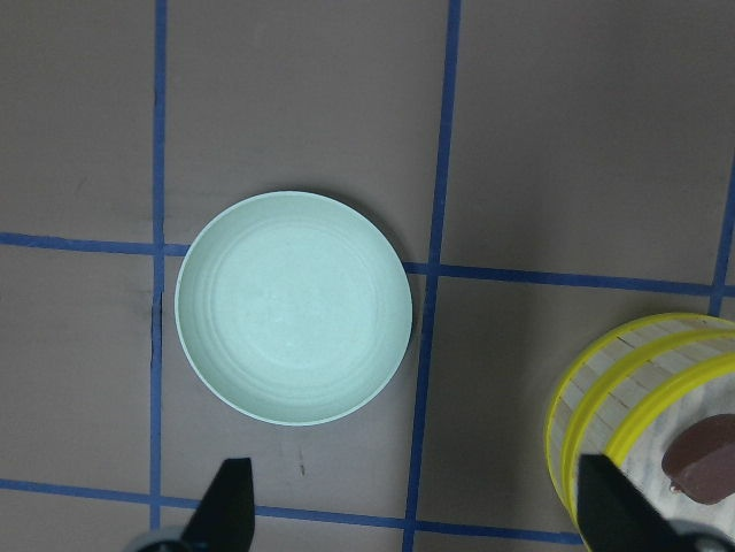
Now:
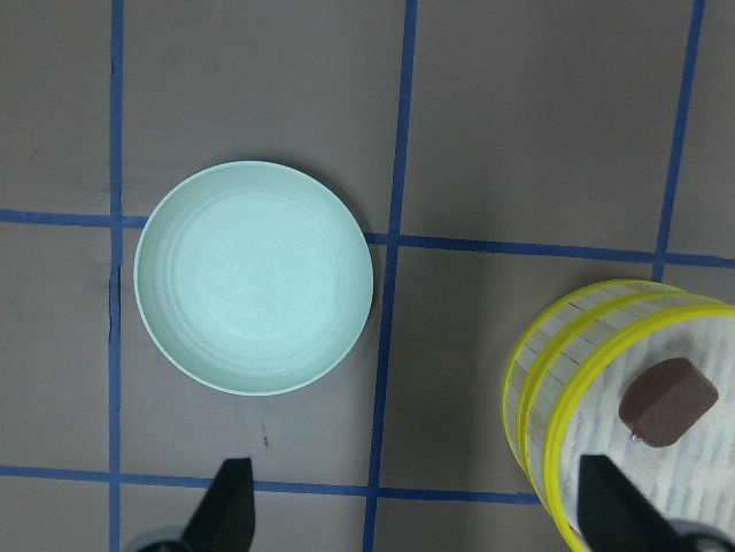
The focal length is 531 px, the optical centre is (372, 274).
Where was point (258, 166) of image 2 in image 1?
[297, 196]
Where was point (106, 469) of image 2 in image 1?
[147, 491]
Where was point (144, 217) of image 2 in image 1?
[185, 246]
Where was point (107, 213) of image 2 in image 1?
[150, 241]
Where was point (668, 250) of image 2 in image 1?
[727, 282]
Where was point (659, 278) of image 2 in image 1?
[717, 313]
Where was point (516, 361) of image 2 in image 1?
[560, 397]
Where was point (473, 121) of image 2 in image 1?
[517, 147]
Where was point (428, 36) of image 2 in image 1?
[471, 61]
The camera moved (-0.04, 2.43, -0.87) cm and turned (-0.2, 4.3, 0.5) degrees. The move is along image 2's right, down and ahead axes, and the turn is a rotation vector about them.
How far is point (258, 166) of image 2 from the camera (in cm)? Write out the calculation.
Same point in image 1: (297, 196)
Lens distortion: small
Without the rotation = (297, 196) rotated by (0.2, -4.3, -0.5) degrees = (255, 194)
Parallax in y = 194 - 166 = 28 px
Pixels from centre = 194 - 274 = -80 px
Depth = (focal length · move down - pixels from centre · move ahead) / parallax = (531 · 2.43 - (-80) · (-0.87)) / 28 = (1290.33 - 69.6) / 28 = 1220.73 / 28 = 43.6 cm
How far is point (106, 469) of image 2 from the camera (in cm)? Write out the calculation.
Same point in image 1: (147, 491)
Lens distortion: small
Without the rotation = (147, 491) rotated by (0.2, -4.3, -0.5) degrees = (101, 499)
Parallax in y = 499 - 469 = 30 px
Pixels from centre = 499 - 274 = 225 px
Depth = (focal length · move down - pixels from centre · move ahead) / parallax = (531 · 2.43 - 225 · (-0.87)) / 30 = (1290.33 - (-195.75)) / 30 = 1486.08 / 30 = 49.5 cm
